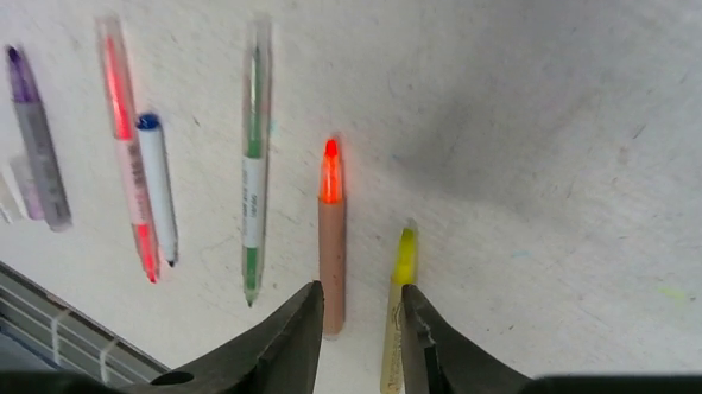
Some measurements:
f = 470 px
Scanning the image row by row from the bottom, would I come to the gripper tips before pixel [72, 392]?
no
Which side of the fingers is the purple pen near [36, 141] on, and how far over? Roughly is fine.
18 cm left
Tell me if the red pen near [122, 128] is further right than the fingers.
no
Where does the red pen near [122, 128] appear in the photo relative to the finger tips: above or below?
above
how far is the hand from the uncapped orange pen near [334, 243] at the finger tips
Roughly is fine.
6 cm
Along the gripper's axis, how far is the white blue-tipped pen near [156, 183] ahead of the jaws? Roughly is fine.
8 cm
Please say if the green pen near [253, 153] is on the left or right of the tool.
left
